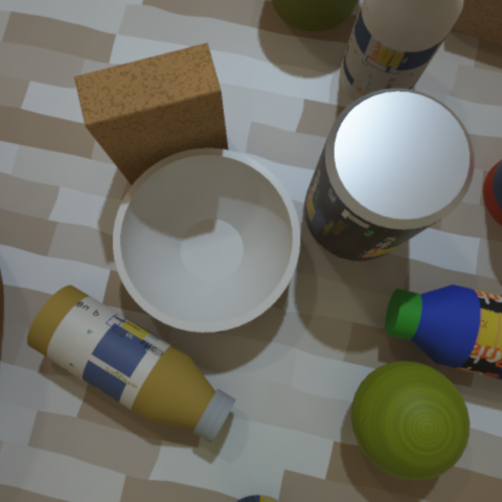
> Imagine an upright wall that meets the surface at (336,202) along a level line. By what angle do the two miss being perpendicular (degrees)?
89
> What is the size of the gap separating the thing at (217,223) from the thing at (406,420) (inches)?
3
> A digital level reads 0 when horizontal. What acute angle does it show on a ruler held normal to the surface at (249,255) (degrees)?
49
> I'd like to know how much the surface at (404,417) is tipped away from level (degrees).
23
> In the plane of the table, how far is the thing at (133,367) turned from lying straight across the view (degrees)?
30
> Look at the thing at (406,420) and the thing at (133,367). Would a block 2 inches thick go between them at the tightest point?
Yes
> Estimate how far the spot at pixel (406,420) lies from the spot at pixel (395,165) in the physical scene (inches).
5
